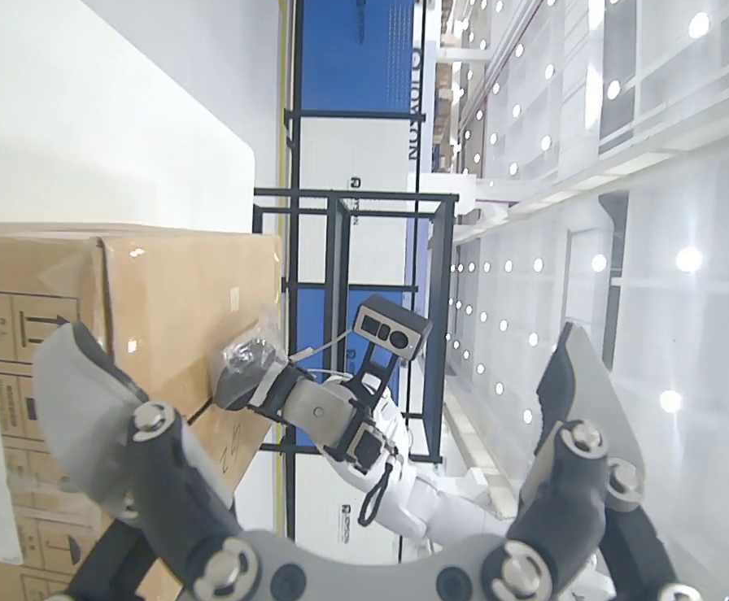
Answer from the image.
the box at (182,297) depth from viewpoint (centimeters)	23
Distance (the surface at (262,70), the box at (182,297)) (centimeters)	300
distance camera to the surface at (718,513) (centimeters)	417
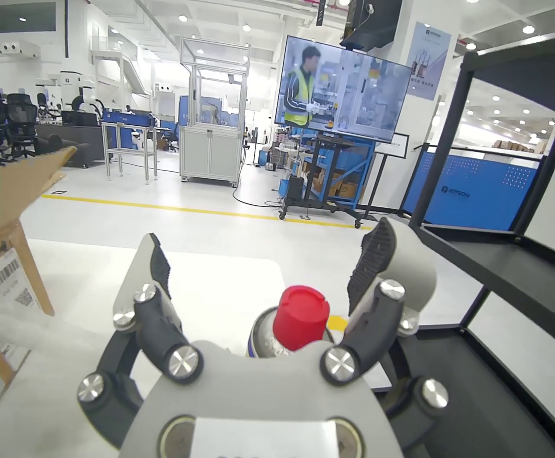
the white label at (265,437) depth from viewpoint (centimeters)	4
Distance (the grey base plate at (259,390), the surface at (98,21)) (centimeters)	724
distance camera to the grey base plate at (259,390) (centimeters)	5
